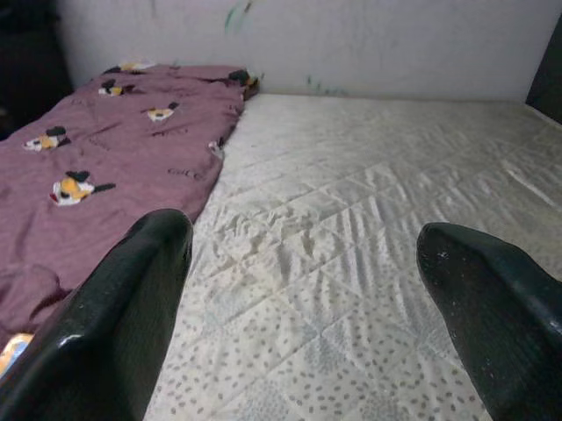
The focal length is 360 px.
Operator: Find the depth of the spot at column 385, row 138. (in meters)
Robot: That's 1.068 m.
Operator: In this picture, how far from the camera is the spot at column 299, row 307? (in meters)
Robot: 0.540 m from the camera.
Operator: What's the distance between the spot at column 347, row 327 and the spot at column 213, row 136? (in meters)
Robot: Best guess: 0.654 m.
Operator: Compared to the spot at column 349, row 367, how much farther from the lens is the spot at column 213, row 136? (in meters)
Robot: I'd say 0.512 m.
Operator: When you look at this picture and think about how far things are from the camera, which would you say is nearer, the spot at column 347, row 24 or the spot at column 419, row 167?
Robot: The spot at column 419, row 167 is in front.
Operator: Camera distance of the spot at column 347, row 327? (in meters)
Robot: Approximately 0.511 m.
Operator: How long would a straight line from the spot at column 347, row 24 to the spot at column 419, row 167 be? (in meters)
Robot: Just about 0.666 m.
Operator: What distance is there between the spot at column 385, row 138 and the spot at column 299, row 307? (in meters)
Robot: approx 0.700 m
